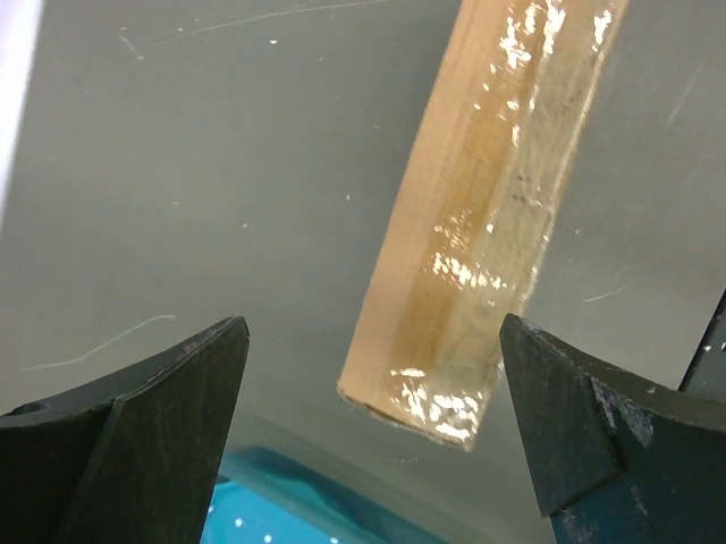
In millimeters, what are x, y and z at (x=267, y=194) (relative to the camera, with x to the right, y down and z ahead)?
(-94, -73, 411)

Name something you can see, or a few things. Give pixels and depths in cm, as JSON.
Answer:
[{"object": "tape", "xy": [499, 226], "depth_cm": 17.1}]

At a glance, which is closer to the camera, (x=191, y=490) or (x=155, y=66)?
(x=191, y=490)

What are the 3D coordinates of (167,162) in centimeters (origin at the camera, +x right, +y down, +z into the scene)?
(-20.4, -11.1, 44.5)

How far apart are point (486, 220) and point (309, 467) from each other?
32.8 cm

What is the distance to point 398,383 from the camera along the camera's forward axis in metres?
0.186

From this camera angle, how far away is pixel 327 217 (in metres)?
0.393

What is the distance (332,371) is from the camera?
398mm

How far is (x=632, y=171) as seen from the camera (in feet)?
1.033

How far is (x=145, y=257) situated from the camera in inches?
18.12

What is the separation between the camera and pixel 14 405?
539mm

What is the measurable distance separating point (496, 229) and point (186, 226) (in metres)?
0.357

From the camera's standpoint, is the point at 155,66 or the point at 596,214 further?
the point at 155,66

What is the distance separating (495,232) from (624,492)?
0.361 feet

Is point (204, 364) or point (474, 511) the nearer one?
point (204, 364)

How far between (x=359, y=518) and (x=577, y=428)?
1.166 ft

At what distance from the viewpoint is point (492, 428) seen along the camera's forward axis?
0.356 meters

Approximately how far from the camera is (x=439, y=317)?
17.9 cm
